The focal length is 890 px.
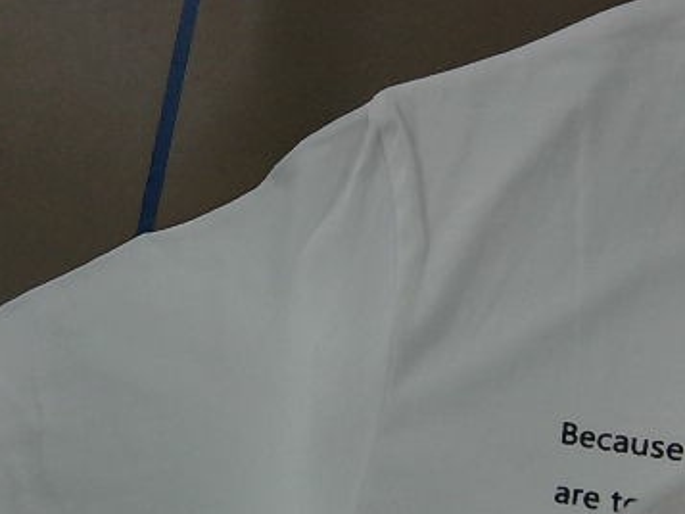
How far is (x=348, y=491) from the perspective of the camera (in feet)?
1.239

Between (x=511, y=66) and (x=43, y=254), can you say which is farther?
(x=43, y=254)

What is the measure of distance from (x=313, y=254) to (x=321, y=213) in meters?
0.019

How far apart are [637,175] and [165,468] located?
248 millimetres

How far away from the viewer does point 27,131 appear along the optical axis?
494 millimetres

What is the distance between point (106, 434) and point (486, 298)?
19.7 centimetres

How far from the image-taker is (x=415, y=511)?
0.364 meters

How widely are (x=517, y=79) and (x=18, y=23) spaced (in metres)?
0.296

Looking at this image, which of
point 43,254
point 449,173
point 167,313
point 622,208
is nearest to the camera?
point 622,208

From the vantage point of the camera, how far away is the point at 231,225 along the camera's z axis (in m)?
0.429

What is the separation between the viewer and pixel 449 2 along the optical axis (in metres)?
0.412

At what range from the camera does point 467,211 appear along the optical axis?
0.384 metres

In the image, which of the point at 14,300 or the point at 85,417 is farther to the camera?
the point at 14,300

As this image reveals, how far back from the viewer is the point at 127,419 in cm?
42.9

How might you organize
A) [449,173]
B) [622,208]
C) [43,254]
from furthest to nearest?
[43,254] → [449,173] → [622,208]

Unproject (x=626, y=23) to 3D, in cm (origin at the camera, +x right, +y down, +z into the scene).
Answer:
(12.0, -9.9, 37.5)

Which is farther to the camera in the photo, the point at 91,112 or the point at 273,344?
the point at 91,112

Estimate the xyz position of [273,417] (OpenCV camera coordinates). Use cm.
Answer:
(-3.1, 7.2, 40.0)

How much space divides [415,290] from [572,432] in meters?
0.089

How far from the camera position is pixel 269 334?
40.9cm

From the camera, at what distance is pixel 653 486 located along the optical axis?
0.332 m

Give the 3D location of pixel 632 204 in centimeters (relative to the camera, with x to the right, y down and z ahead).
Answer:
(11.8, -2.1, 35.9)

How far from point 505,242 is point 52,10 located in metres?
0.299
